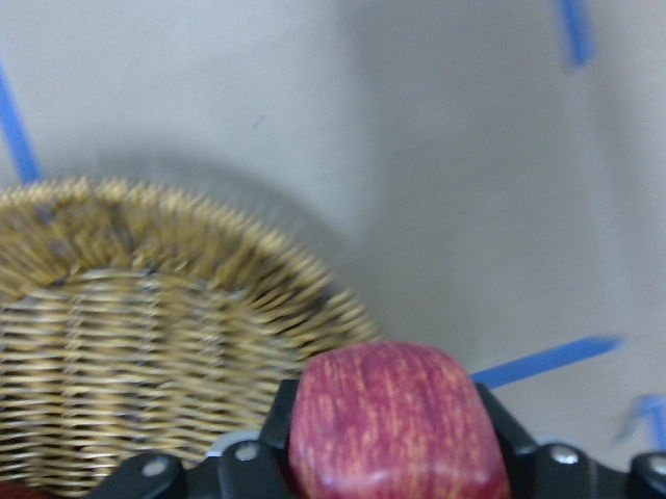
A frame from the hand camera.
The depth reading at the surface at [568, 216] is 0.215 m.
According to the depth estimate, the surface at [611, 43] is 0.203 m from the camera.
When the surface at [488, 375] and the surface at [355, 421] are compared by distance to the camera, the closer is the surface at [355, 421].
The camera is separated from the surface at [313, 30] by 0.204 m.
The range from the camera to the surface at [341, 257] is 0.217 m.
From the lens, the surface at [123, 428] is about 0.225 m away.
